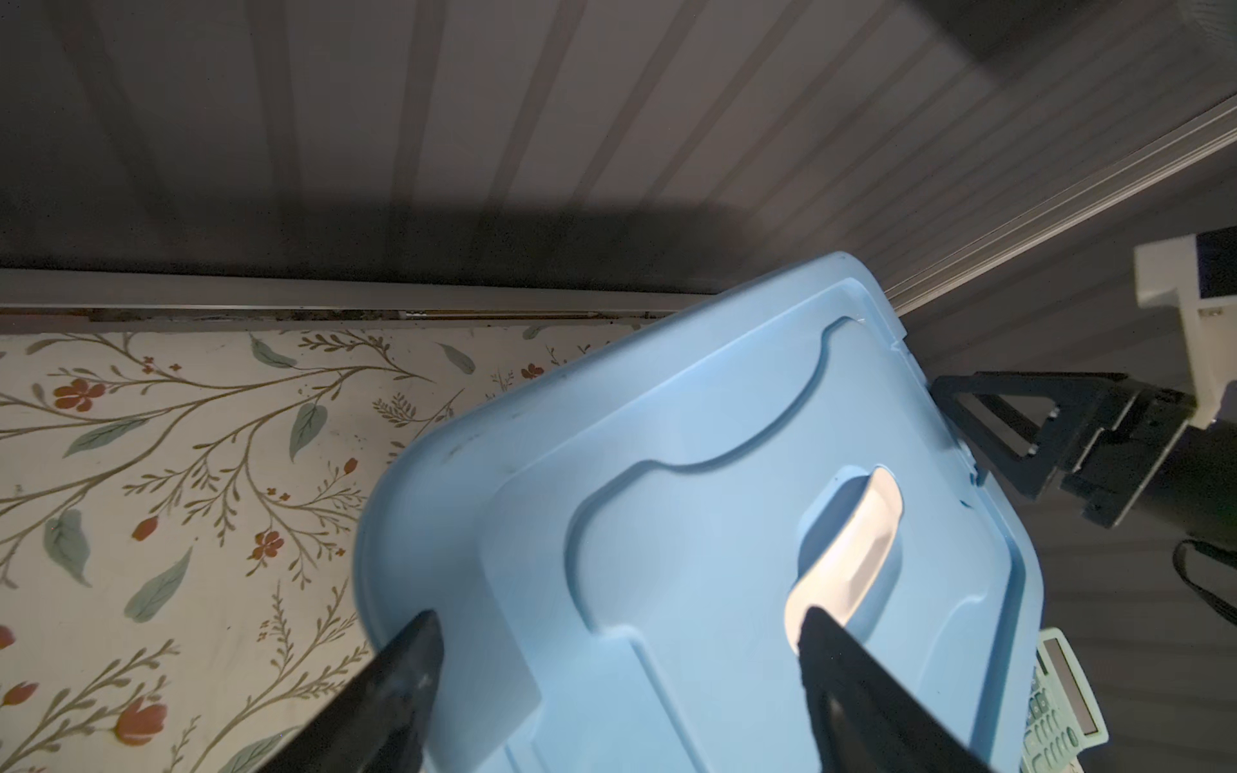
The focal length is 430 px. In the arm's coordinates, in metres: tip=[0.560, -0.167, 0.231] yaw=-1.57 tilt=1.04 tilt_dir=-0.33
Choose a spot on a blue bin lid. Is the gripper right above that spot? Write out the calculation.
Blue bin lid: pixel (607, 524)
Going straight down, the gripper lands at: (568, 637)
Offset right in the picture ≈ 0.011 m
Offset up in the picture ≈ 0.028 m
Picture right, in the arm's axes = (cos(yaw), sin(yaw)) = (cos(-1.57), sin(-1.57)) = (0.001, -1.000)
Picture up, in the arm's axes = (-sin(yaw), cos(yaw)) = (1.000, 0.001)
Move = offset right · picture right + offset up · picture up = 0.011 · (0.001, -1.000) + 0.028 · (1.000, 0.001) = (0.028, -0.011) m
Target = tip + move = (0.560, -0.167) + (0.028, -0.011) = (0.588, -0.178) m
Distance to move = √(0.028² + (-0.011)²) = 0.030 m
Lined up (within 0.02 m)? 0.030 ≥ 0.02, so no
